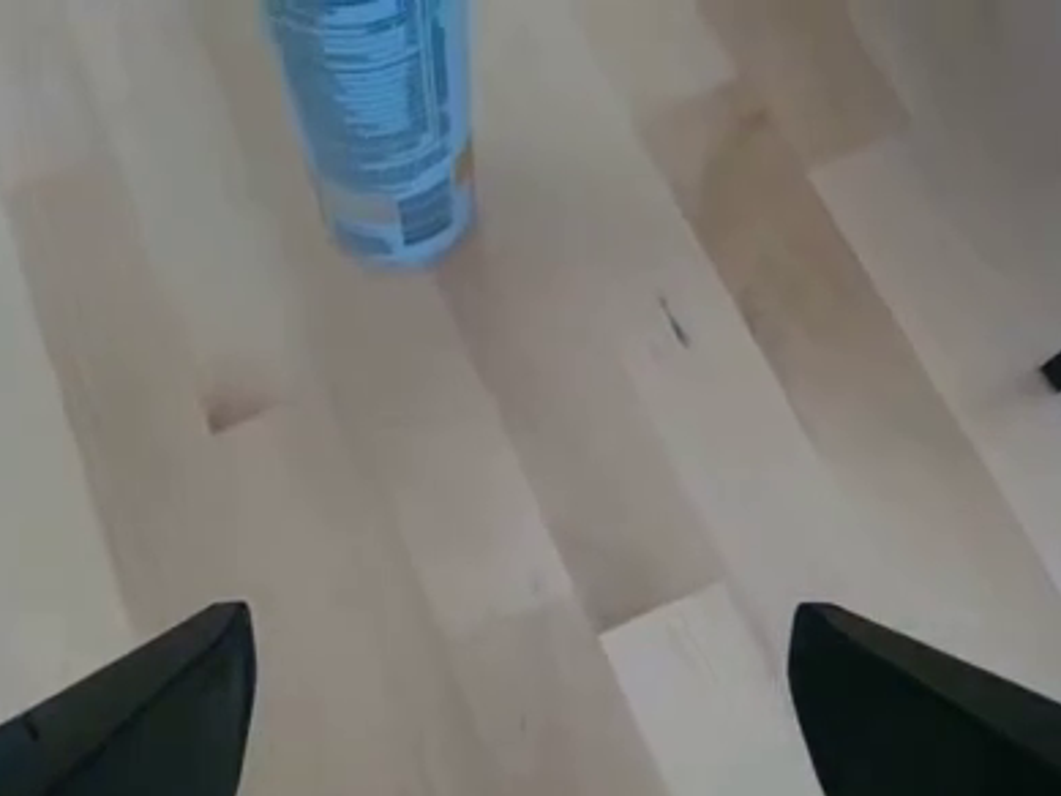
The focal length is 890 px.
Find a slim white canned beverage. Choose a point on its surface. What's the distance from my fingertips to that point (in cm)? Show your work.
Where the fingertips would meet: at (538, 638), depth ≈ 10.9 cm
Slim white canned beverage: at (375, 53), depth ≈ 22.7 cm
Forward = object depth - fingertip depth = 22.7 - 10.9 = 11.8 cm
Right of the fingertips ≈ -3.0 cm
Down from the fingertips ≈ -13.0 cm
Total distance = sqrt(forward^2 + right^2 + down^2) = sqrt(11.8^2 + (-3.0)^2 + (-13.0)^2) = 17.8 cm
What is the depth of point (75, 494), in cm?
30.9
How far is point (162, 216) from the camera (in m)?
0.337
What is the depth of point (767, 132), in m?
0.328
